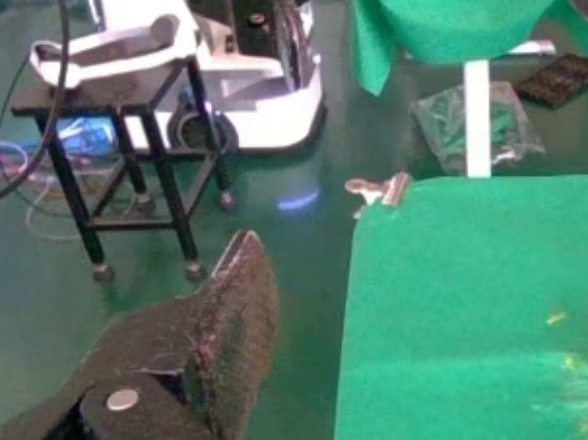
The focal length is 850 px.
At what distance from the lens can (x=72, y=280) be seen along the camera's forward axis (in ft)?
6.774

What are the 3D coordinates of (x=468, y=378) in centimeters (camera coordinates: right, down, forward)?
(13.8, 12.6, 66.1)

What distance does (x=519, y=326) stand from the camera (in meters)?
0.696

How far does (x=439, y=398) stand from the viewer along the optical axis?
0.649 metres

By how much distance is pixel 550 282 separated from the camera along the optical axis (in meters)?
0.735

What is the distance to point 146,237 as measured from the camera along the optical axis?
2.154 m

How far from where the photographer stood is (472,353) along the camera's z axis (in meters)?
0.681

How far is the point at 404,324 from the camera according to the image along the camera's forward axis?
725 mm

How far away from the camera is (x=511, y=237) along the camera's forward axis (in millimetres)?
796

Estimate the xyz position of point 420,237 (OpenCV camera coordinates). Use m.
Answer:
(0.124, 0.017, 0.819)

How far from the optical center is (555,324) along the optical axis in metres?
0.691

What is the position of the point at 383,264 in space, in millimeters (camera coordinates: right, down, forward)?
(85, 42, 795)
